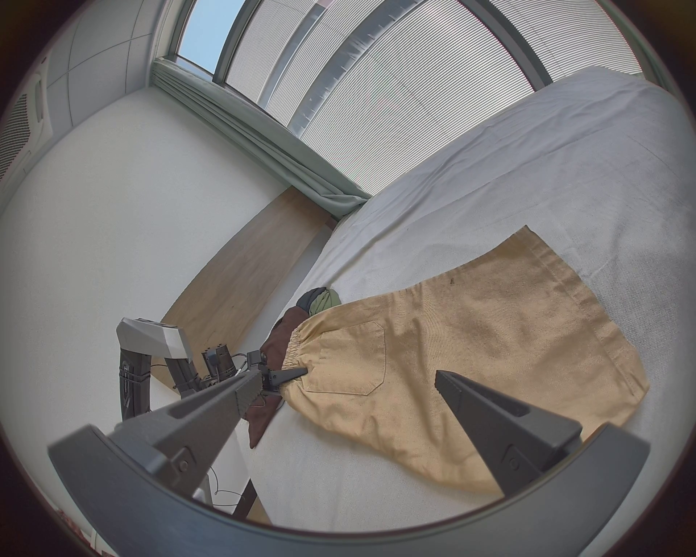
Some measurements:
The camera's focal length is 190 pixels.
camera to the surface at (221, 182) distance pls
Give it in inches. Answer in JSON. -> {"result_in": 40.8}
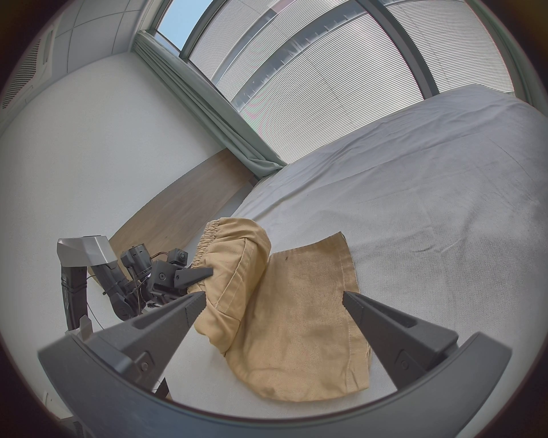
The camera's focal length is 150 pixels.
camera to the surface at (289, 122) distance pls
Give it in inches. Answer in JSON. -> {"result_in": 40.7}
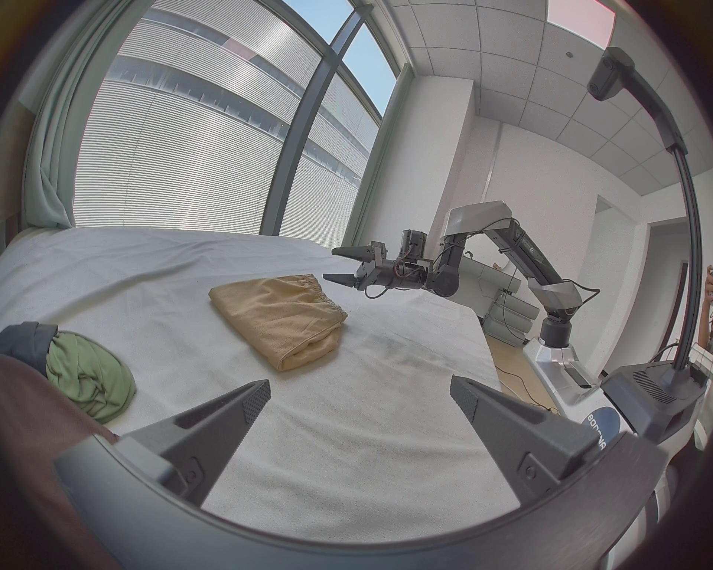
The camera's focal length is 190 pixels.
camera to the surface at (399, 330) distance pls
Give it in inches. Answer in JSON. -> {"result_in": 20.5}
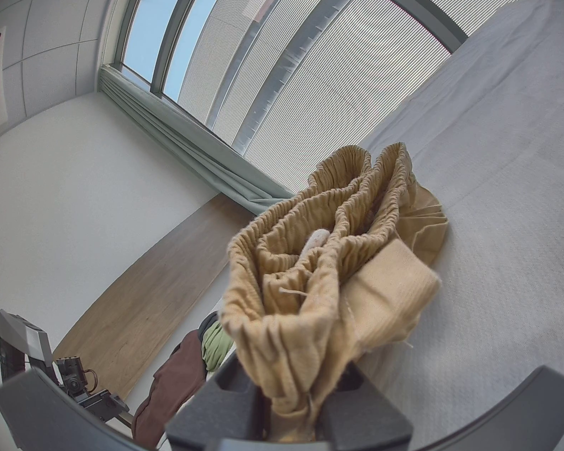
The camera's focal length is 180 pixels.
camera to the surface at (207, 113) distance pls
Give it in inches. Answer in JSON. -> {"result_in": 45.2}
